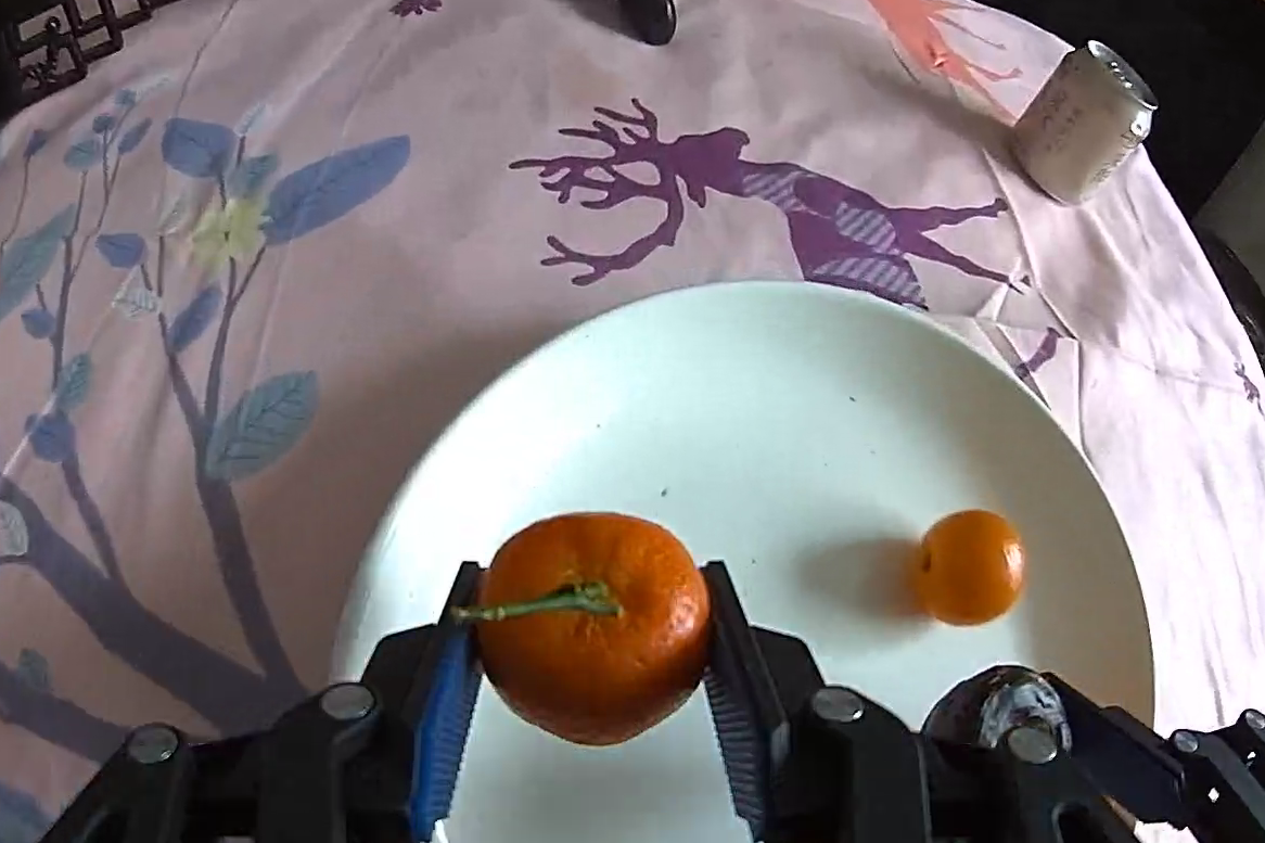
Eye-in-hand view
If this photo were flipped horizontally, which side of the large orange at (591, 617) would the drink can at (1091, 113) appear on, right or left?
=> Left.
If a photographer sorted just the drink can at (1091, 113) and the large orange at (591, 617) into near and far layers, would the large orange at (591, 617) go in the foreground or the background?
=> The foreground.
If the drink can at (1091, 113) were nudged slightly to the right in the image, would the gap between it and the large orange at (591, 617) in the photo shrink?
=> No.
